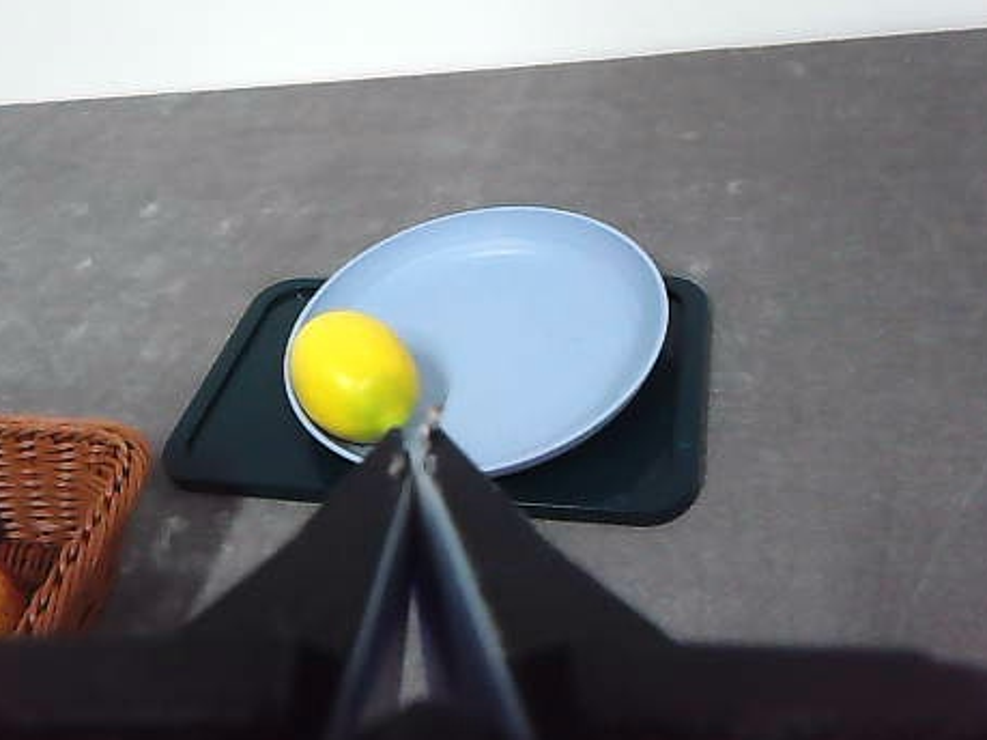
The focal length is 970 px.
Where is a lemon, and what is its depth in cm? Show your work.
Pixel: (353, 373)
Edges: (310, 420), (395, 334)
Size in the image = √((395 - 310)² + (420 - 334)²) = 121 px
Physical size ≈ 5.7 cm
Distance from the camera = focal length · physical size / size in the image = 970 · 5.7 / 121 = 45.7 cm
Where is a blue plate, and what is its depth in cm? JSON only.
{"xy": [549, 317], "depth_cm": 51.8}
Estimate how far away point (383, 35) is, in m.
0.83
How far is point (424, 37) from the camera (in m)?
0.82
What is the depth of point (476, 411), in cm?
47.9
